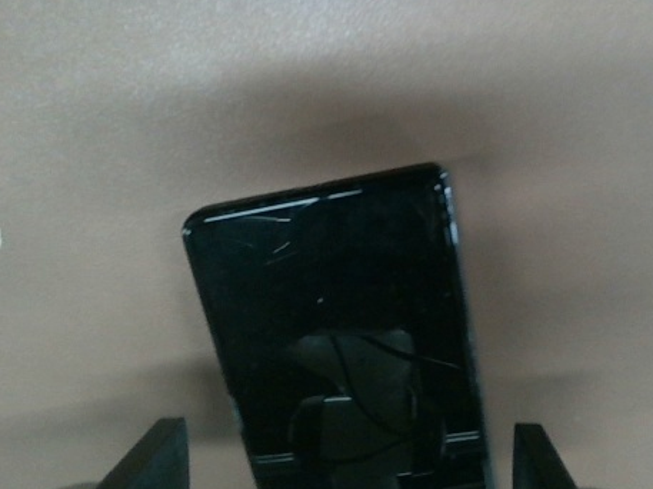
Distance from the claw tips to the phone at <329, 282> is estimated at 5.1 cm.
